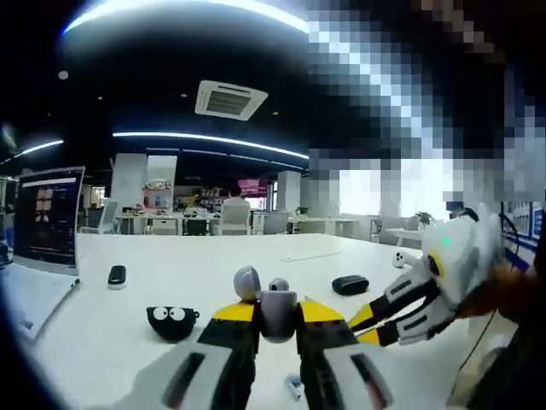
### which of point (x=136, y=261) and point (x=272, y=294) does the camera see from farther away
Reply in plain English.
Seen from the camera, of point (x=136, y=261) and point (x=272, y=294) the further one is point (x=136, y=261).

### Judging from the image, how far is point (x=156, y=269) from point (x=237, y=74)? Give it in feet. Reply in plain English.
distance from point (x=156, y=269) to point (x=237, y=74) is roughly 7.7 feet

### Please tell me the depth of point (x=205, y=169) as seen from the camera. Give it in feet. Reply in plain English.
Point (x=205, y=169) lies at roughly 18.7 feet from the camera.

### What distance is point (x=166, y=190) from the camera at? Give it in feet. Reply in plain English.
The distance from the camera to point (x=166, y=190) is 10.9 feet.

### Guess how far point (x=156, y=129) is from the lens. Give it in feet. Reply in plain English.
The image puts point (x=156, y=129) at a depth of 9.2 feet.

